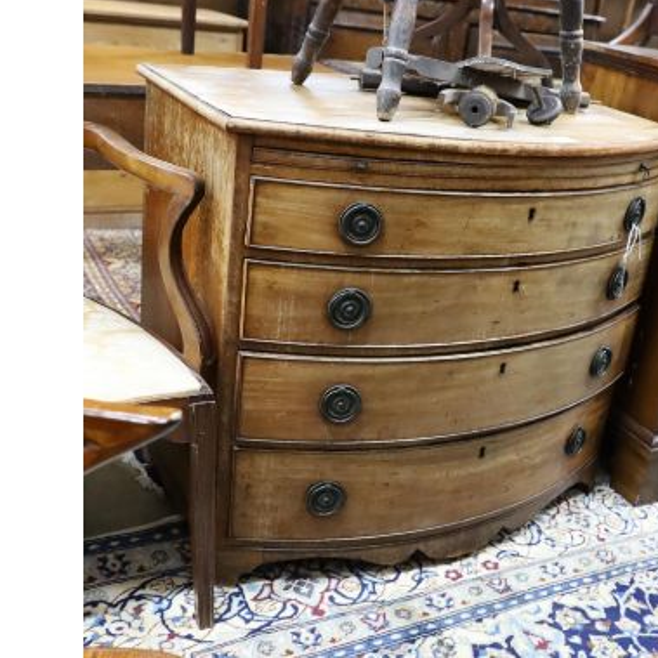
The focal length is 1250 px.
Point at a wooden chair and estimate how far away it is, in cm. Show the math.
Pixel: (153, 368)
Edge pixels: (129, 143), (202, 625)
Apparent span = √((202 - 129)² + (625 - 143)²) = 487 px
True span ≈ 77.4 cm
Distance from the camera = focal length · true span / apparent span = 1250 · 77.4 / 487 = 198.7 cm
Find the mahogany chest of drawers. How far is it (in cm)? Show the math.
Pixel: (398, 306)
Edge pixels: (226, 72), (539, 504)
Apparent span = √((539 - 226)² + (504 - 72)²) = 533 px
True span ≈ 89.4 cm
Distance from the camera = focal length · true span / apparent span = 1250 · 89.4 / 533 = 209.7 cm
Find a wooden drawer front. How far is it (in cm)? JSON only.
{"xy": [447, 219], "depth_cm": 200.5}
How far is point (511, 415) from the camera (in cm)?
227.2
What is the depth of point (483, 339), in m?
2.15
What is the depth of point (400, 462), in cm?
218.5
